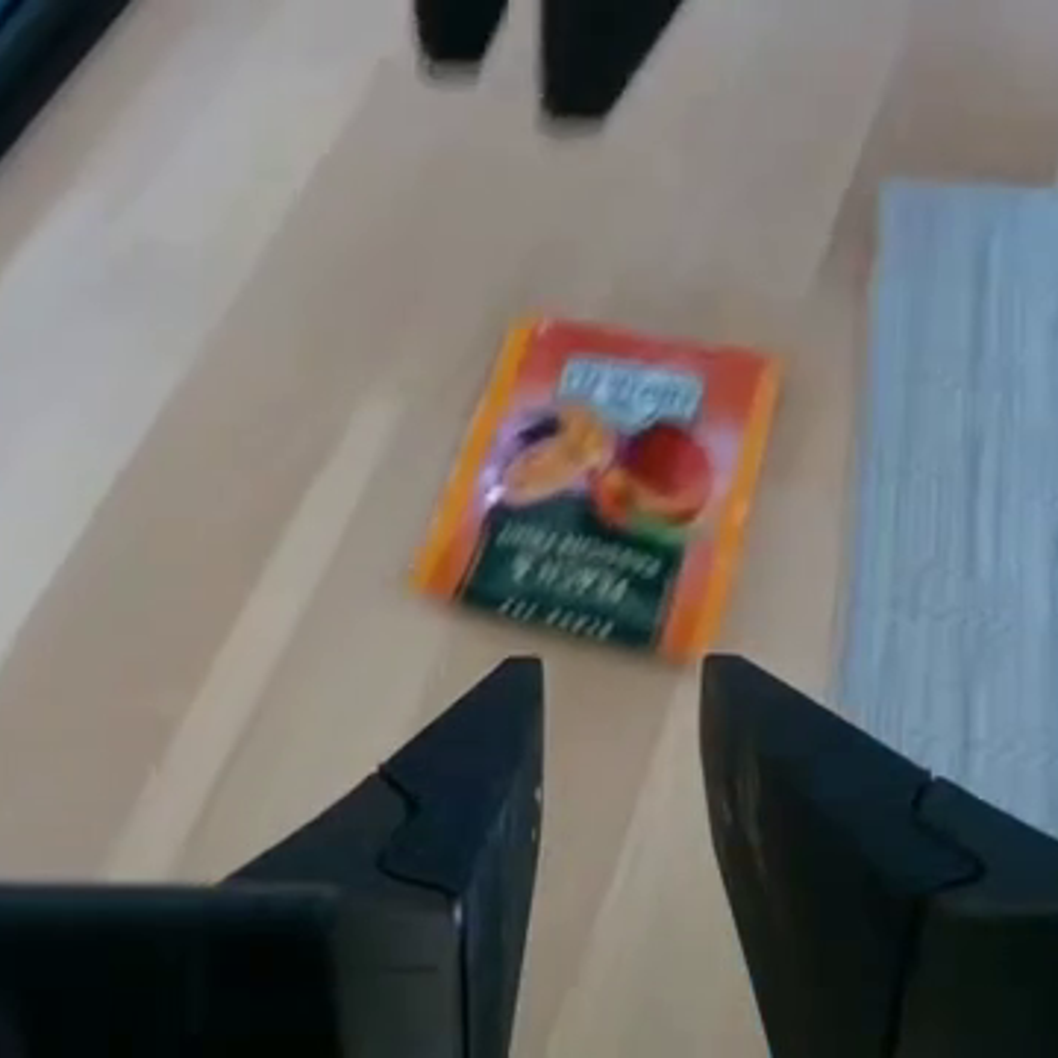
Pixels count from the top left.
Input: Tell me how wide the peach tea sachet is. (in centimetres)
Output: 6.6
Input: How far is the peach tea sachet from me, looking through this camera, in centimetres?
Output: 20.8
